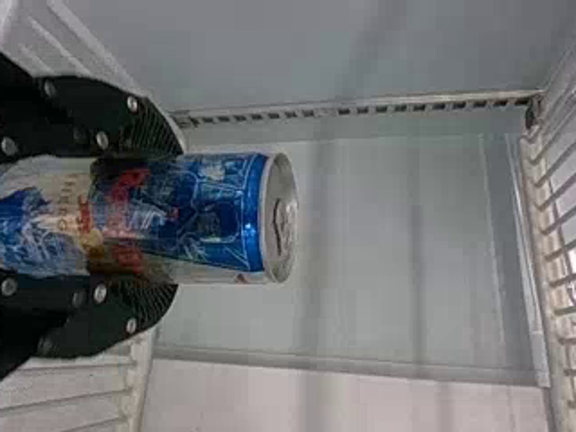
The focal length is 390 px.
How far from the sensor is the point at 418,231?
293 mm

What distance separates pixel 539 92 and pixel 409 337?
190mm

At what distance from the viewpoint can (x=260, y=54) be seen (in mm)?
254

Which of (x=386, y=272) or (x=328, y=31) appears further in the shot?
(x=386, y=272)

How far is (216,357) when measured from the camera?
0.977 feet

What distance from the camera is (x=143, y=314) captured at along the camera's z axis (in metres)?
0.158

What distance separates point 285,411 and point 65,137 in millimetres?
215

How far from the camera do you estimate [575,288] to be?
22.0 cm

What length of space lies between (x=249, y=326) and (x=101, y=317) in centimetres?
17.5

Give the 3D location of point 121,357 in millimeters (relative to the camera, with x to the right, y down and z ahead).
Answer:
(-120, 103, 288)

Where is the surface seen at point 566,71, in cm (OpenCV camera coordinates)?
(16.6, -8.7, 22.4)

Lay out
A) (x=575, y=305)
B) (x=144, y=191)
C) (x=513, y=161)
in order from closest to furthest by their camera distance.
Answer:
1. (x=144, y=191)
2. (x=575, y=305)
3. (x=513, y=161)

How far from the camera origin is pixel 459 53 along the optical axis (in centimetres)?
23.6

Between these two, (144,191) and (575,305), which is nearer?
(144,191)

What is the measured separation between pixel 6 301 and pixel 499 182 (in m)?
0.302

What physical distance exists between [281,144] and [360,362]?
19.2cm

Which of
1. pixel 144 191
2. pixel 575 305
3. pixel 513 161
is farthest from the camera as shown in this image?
pixel 513 161

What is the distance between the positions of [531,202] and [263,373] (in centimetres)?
21.8

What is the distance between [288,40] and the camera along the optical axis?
24.0 centimetres

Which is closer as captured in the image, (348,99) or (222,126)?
(348,99)

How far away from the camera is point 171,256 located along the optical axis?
15.0 cm

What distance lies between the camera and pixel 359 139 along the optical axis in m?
0.325

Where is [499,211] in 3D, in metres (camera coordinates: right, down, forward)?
(0.158, -0.003, 0.284)
